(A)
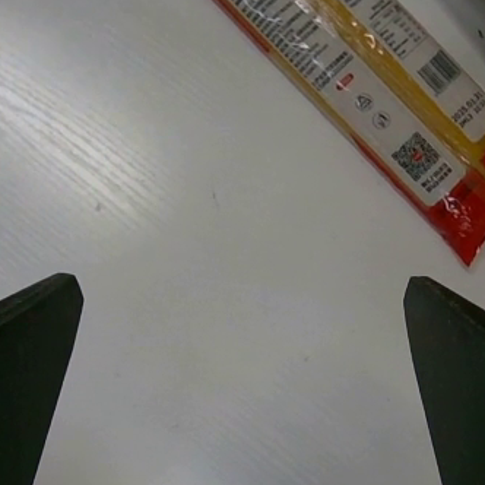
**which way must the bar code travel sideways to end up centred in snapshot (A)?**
left

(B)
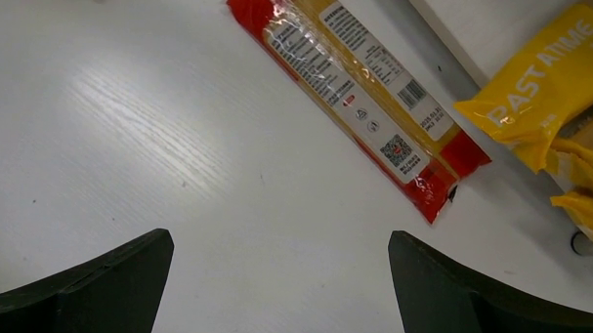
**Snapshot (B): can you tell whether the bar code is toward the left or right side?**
right

